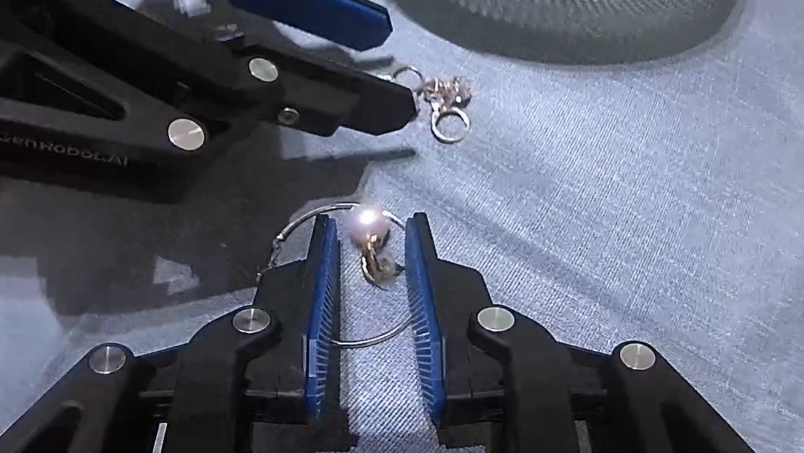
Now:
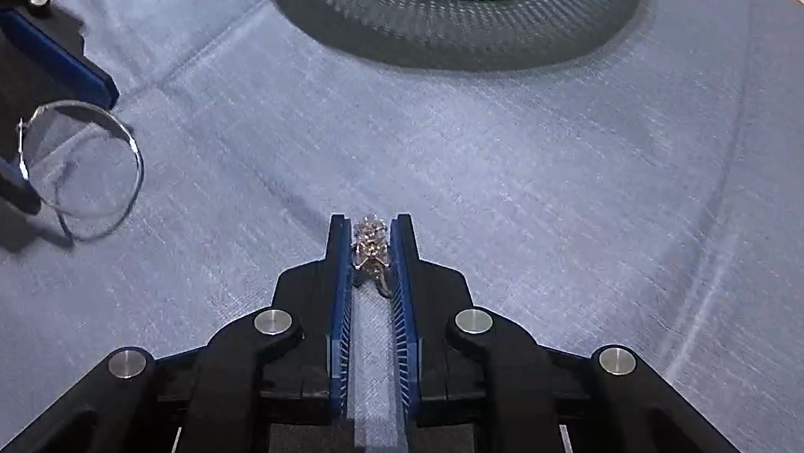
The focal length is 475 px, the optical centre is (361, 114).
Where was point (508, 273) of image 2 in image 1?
[713, 262]
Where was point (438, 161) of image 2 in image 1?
[627, 160]
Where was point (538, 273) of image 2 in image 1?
[736, 257]
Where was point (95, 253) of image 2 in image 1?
hidden
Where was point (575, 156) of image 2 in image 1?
[736, 137]
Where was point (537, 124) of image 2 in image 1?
[698, 109]
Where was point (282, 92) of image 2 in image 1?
[446, 107]
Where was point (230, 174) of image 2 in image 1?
[416, 210]
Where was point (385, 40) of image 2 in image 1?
[535, 38]
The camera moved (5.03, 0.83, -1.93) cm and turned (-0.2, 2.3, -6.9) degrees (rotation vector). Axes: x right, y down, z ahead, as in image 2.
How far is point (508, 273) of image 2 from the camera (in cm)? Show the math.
In image 1: (713, 262)
Lens distortion: too large to triangulate
Depth by eye: about 13.0 cm
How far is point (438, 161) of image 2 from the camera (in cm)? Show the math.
In image 1: (627, 160)
Lens distortion: too large to triangulate
Depth by eye: about 15.4 cm
